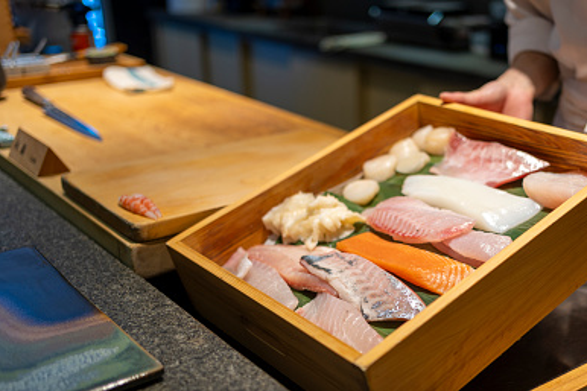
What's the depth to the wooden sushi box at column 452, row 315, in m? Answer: 1.065 m.
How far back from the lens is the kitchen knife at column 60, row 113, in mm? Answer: 1907 mm.
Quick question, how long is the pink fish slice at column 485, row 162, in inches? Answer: 5.7 in.
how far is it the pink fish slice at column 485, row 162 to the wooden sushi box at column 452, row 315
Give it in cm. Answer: 35.9 cm.
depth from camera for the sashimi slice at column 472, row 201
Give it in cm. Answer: 129.3 cm.
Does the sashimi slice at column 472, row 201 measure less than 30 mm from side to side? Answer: No.
